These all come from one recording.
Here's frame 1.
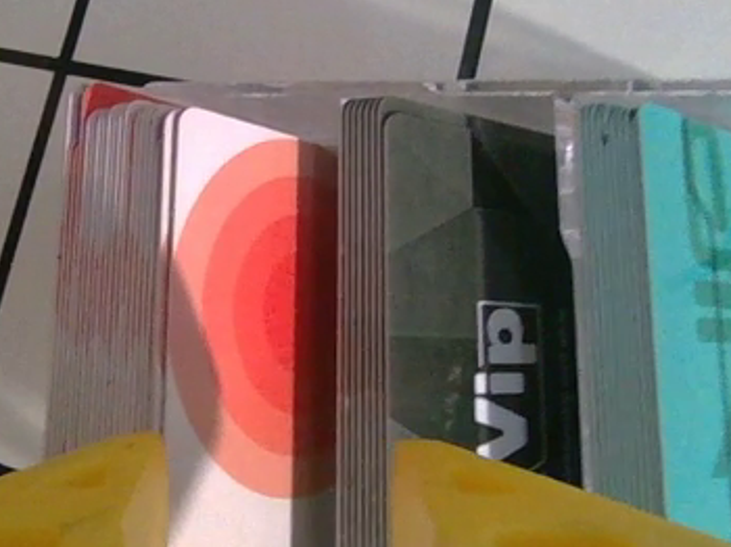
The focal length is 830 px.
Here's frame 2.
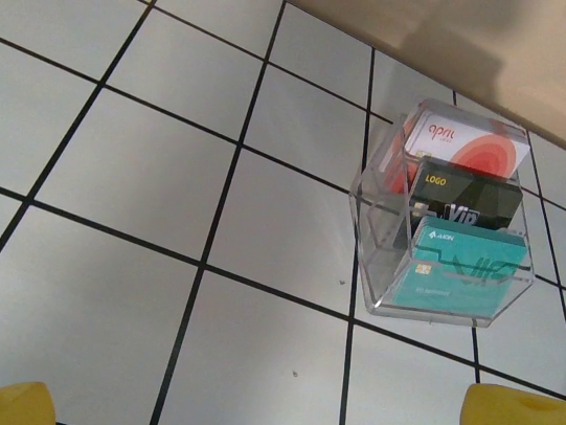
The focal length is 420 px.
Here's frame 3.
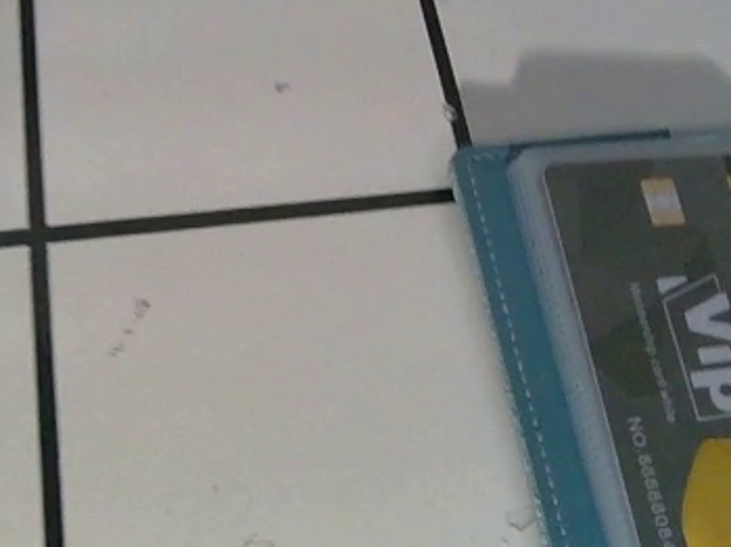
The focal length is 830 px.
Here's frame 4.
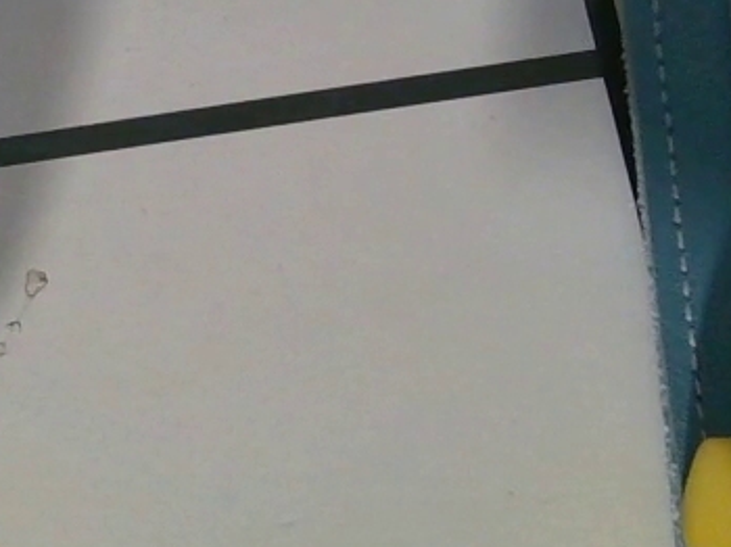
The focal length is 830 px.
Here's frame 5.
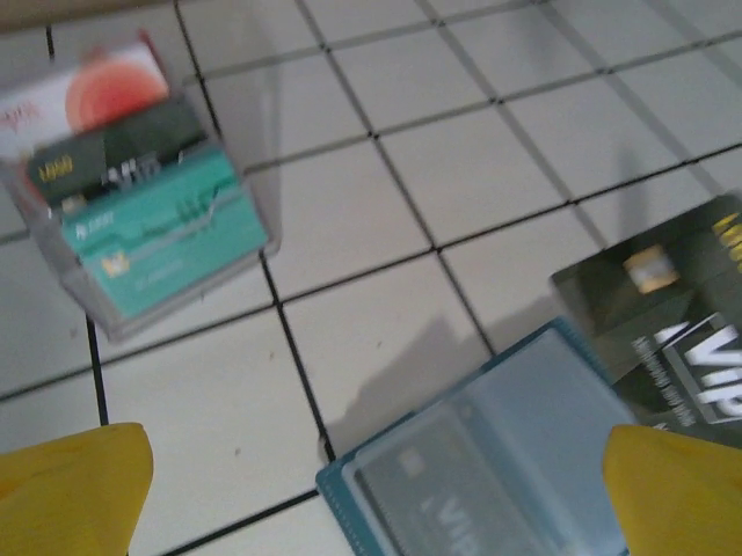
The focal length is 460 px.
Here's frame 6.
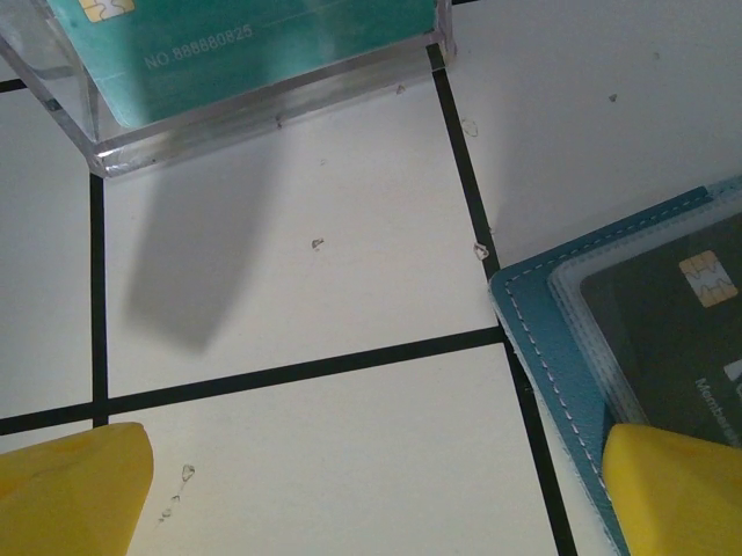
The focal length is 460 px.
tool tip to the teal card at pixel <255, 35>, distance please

101 mm

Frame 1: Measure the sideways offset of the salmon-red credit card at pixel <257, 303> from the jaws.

left: 3 mm

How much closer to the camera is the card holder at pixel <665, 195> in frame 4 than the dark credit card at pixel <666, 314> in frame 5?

29 mm

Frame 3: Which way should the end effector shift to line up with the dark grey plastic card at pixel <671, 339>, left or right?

right

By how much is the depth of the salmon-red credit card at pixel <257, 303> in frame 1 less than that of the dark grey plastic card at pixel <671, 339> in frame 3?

57 mm

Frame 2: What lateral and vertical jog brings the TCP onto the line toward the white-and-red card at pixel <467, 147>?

right: 138 mm; up: 16 mm

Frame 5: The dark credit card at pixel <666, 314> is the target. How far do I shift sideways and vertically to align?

right: 82 mm; up: 7 mm

